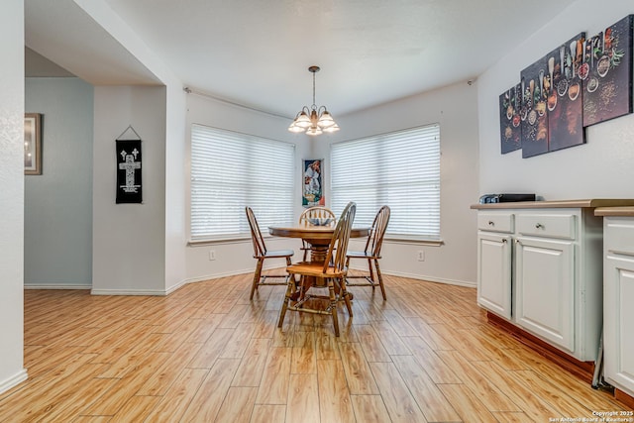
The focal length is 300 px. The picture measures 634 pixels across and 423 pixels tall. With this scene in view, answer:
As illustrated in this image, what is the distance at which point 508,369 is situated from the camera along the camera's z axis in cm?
167

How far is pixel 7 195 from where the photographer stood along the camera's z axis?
59.1 inches

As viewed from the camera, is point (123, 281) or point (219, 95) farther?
point (219, 95)

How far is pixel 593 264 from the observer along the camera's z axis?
60.1 inches

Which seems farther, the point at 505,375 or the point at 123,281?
the point at 123,281

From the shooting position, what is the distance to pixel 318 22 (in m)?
2.39

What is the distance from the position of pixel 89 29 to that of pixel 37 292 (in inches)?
115

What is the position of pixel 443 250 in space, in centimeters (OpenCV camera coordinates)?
(158, 48, 371)

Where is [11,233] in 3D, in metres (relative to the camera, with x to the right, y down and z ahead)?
(-1.58, 0.11, 1.53)

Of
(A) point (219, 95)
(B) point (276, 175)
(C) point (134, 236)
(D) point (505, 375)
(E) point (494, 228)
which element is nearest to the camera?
(D) point (505, 375)

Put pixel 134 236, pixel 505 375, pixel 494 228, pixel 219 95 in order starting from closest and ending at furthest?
pixel 505 375
pixel 494 228
pixel 134 236
pixel 219 95

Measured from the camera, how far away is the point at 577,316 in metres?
1.54

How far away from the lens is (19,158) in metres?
1.58

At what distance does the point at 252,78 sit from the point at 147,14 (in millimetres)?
1247

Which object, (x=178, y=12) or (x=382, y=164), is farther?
(x=382, y=164)

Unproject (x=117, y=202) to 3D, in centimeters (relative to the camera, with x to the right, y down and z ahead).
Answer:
(-216, -10, 320)

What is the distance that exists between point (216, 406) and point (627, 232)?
1985 mm

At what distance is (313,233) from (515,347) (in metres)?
1.60

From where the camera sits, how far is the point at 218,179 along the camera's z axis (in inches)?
161

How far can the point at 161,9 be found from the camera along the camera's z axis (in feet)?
7.40

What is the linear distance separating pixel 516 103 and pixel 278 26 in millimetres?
2278

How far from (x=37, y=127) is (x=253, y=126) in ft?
8.26

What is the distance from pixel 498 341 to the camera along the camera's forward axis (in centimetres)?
204
